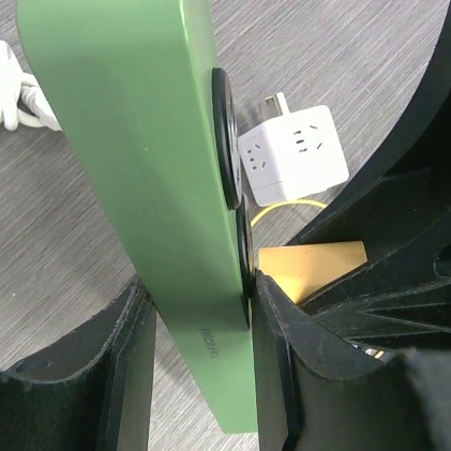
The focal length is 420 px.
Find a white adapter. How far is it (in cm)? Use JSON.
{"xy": [291, 154], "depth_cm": 28.5}
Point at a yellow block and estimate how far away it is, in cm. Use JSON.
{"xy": [301, 269], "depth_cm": 16.1}
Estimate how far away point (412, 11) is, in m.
0.41
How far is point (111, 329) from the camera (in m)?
0.09
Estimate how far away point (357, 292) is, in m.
0.14
